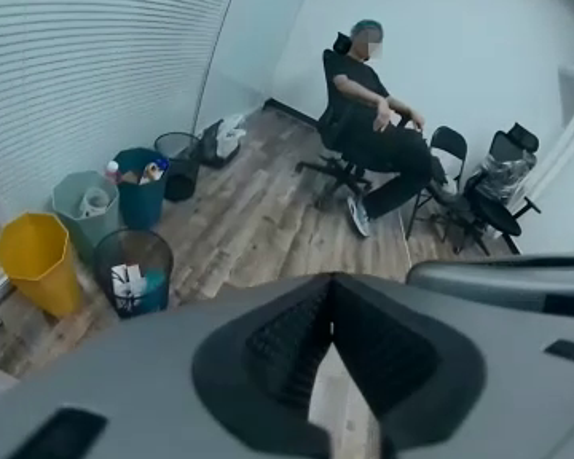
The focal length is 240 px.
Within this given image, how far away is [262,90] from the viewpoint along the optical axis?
198.5cm

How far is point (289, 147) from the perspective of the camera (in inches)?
76.73

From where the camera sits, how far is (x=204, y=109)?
133.5 cm

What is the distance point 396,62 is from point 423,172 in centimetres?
129.0

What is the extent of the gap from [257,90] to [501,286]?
7.278 feet

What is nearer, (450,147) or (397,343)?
(397,343)

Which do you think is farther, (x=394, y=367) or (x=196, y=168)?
(x=196, y=168)

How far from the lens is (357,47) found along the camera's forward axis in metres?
1.11

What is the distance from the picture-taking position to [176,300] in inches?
35.72

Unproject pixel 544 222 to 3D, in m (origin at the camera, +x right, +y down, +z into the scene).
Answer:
(2.804, 0.135, 1.801)

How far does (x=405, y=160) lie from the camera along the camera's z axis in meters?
1.25

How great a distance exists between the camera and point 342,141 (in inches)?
51.40

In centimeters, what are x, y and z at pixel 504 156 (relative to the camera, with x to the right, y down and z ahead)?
(192.4, -53.7, 153.2)

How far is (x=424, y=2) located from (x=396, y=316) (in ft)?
8.50

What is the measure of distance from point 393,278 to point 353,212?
497mm

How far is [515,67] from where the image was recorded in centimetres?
134.1

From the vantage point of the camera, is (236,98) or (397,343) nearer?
(397,343)

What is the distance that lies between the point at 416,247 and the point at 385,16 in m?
2.05

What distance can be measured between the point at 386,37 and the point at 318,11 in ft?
2.27

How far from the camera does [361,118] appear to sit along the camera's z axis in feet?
3.90

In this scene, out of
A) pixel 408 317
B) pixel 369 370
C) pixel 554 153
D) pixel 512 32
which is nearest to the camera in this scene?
pixel 408 317

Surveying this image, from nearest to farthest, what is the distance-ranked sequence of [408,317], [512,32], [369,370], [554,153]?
[408,317] < [369,370] < [512,32] < [554,153]

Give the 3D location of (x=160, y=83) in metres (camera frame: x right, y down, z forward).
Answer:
(-0.579, -0.586, 0.880)
